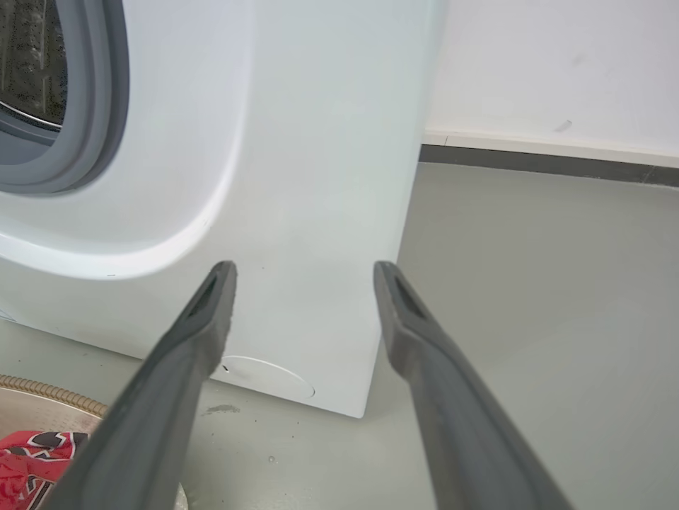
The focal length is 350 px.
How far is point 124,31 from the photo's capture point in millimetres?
147

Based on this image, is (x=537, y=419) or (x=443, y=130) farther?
(x=443, y=130)

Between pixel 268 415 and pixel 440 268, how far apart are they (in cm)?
35.9

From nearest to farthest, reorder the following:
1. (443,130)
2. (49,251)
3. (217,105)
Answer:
(217,105)
(49,251)
(443,130)

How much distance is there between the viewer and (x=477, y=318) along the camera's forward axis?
545 millimetres

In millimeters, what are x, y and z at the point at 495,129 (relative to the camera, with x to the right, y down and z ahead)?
(312, -254, 735)

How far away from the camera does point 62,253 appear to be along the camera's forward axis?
0.985ft

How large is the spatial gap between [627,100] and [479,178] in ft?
0.88

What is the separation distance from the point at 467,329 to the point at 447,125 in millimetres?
440

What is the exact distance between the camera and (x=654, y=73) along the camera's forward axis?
60.6cm

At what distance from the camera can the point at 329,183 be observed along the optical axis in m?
0.16

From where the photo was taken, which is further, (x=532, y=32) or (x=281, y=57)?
(x=532, y=32)

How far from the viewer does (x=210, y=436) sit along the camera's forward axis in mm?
425

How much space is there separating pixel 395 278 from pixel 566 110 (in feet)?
2.47

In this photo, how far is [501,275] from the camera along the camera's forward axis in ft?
1.96

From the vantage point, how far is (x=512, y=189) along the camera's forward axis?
744mm

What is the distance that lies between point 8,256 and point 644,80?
3.099 feet

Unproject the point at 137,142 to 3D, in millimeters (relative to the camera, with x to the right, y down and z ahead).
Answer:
(-120, -67, 193)

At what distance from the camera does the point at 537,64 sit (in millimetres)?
634

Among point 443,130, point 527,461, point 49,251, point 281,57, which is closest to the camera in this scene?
point 527,461

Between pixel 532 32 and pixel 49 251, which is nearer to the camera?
pixel 49 251

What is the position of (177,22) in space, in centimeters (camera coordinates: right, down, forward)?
(-6.9, -10.0, 13.9)

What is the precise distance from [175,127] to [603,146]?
0.81m
